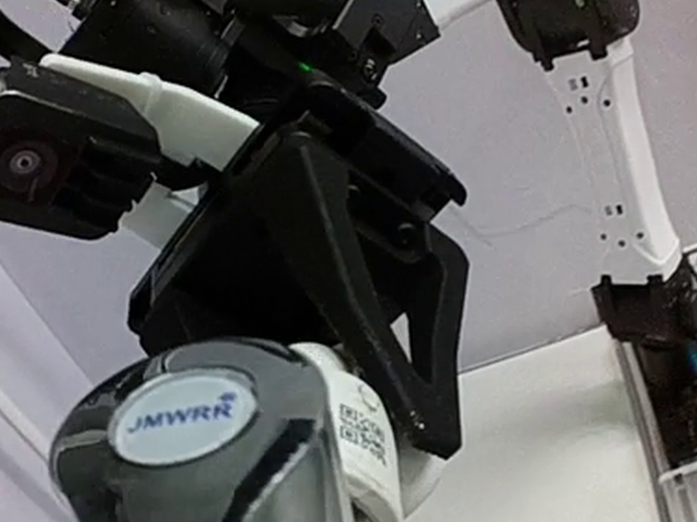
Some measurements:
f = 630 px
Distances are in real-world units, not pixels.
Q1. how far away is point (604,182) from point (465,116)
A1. Looks like 8.9 in.

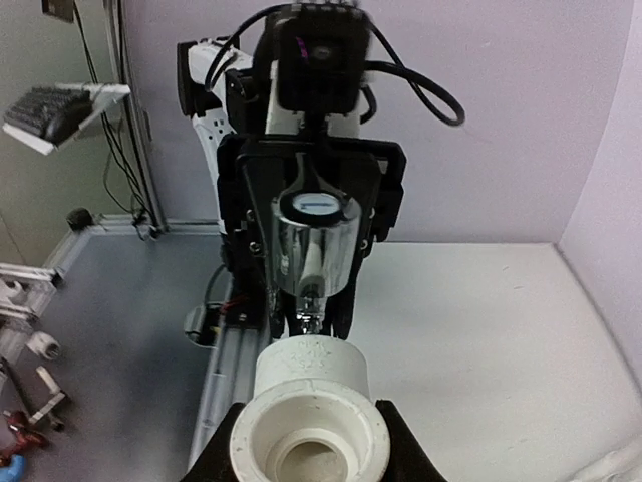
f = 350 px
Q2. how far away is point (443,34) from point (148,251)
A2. Looks like 31.2 in.

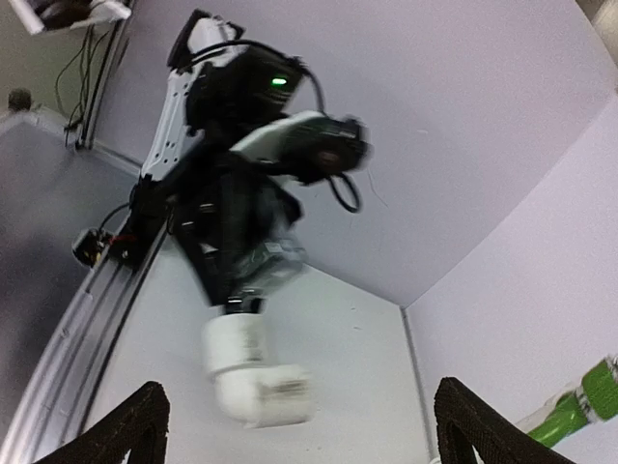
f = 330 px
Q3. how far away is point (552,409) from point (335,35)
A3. Looks like 26.5 in.

